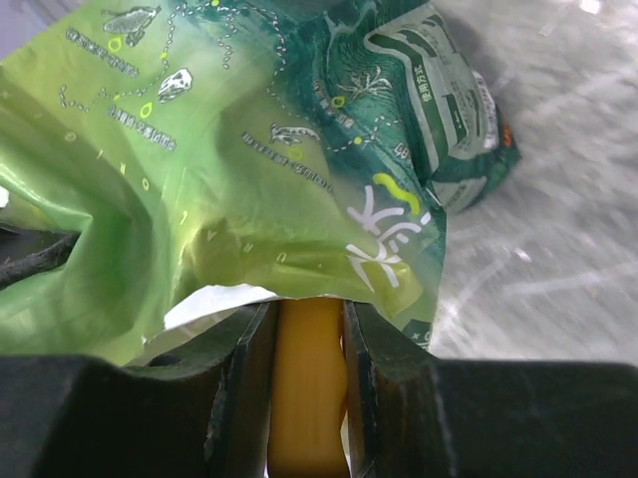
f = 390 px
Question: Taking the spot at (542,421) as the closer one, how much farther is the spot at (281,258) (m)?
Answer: 0.090 metres

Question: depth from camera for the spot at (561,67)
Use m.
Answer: 0.203 metres

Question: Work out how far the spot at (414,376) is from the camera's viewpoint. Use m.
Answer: 0.039 metres

